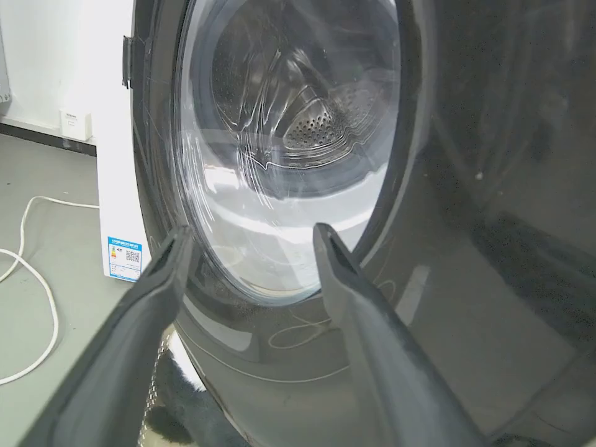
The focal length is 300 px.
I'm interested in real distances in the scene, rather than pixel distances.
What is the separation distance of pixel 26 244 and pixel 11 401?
0.371 meters

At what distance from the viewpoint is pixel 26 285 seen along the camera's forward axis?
0.539 m

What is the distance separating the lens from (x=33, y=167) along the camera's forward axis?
85.0cm

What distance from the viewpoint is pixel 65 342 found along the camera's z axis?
48.3 centimetres

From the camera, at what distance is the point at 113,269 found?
1.892ft

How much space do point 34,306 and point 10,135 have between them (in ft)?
2.723

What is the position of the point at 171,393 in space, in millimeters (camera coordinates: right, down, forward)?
(-183, 249, 410)

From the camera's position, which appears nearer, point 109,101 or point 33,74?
point 109,101

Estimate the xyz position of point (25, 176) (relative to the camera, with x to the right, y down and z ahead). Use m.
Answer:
(-0.811, -0.144, 0.805)

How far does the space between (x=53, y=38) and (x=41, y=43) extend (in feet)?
0.148

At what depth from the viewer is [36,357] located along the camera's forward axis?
0.446m

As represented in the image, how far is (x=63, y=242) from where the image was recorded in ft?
2.156

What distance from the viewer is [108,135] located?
0.434m

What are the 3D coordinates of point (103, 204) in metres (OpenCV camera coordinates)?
(-0.343, -0.035, 0.499)

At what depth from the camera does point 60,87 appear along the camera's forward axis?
2.939 ft

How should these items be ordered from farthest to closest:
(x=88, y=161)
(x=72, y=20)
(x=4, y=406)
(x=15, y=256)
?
(x=88, y=161)
(x=72, y=20)
(x=15, y=256)
(x=4, y=406)

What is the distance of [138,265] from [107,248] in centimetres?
6.6

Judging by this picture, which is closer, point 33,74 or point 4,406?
point 4,406

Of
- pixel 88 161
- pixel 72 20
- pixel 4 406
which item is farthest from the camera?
pixel 88 161

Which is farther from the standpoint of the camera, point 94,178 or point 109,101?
point 94,178

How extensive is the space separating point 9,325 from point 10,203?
409 millimetres

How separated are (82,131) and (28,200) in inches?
12.78

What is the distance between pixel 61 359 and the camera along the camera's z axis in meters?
0.459
